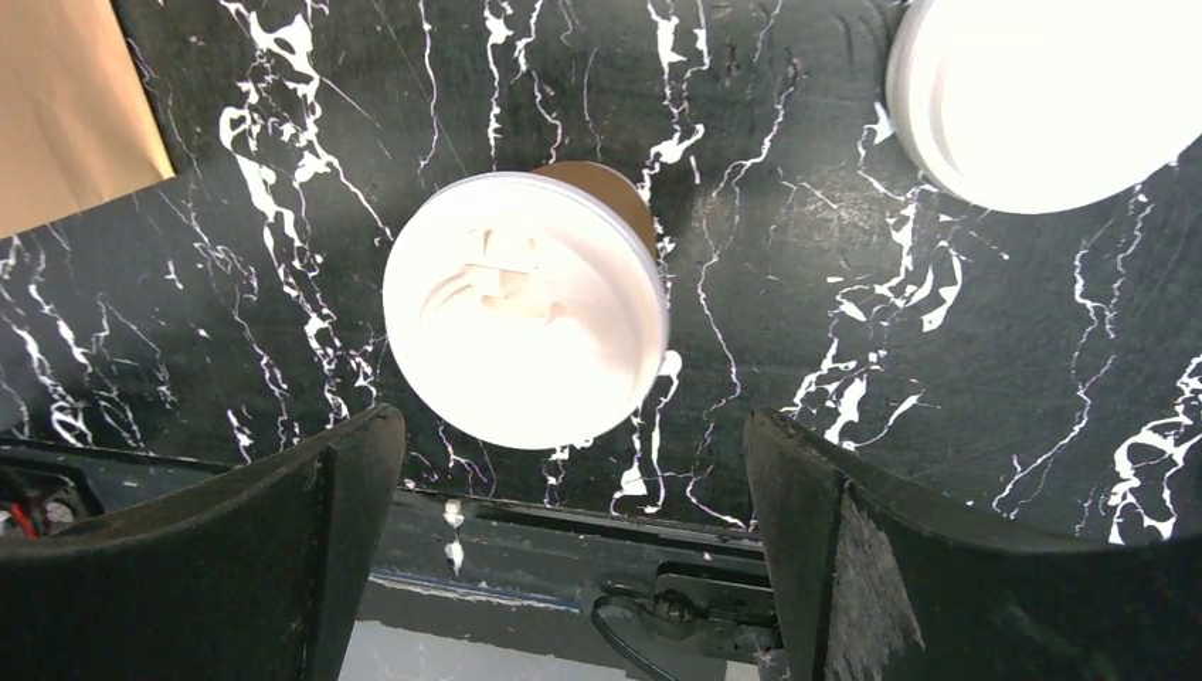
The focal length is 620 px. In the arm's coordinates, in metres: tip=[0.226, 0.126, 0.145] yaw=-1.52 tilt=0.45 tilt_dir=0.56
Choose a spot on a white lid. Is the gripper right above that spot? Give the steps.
White lid: pixel (523, 290)
Where the gripper would land: (599, 357)
Gap right in the image ≈ -0.021 m
Gap up in the image ≈ 0.019 m
Image right, in the arm's axes = (cos(yaw), sin(yaw)) = (cos(-1.52), sin(-1.52)) = (0.051, -0.999)
Image up, in the arm's axes = (-sin(yaw), cos(yaw)) = (0.999, 0.051)
Move = gap right * image right + gap up * image up = -0.021 * (0.051, -0.999) + 0.019 * (0.999, 0.051) = (0.018, 0.022) m
Target = tip + move = (0.226, 0.126) + (0.018, 0.022) = (0.244, 0.148) m
Distance to move = sqrt(0.018^2 + 0.022^2) = 0.028 m
Lined up (within 0.02 m)? 0.028 >= 0.02, so no
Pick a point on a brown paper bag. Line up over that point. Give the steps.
Brown paper bag: pixel (81, 142)
Where the gripper would land: (599, 357)
Gap right in the image ≈ -0.230 m
Gap up in the image ≈ 0.044 m
Image right, in the arm's axes = (cos(yaw), sin(yaw)) = (cos(-1.52), sin(-1.52)) = (0.051, -0.999)
Image up, in the arm's axes = (-sin(yaw), cos(yaw)) = (0.999, 0.051)
Move = gap right * image right + gap up * image up = -0.230 * (0.051, -0.999) + 0.044 * (0.999, 0.051) = (0.032, 0.232) m
Target = tip + move = (0.226, 0.126) + (0.032, 0.232) = (0.258, 0.358) m
Distance to move = sqrt(0.032^2 + 0.232^2) = 0.234 m
Lined up to begin with (within 0.02 m)? 0.234 >= 0.02, so no
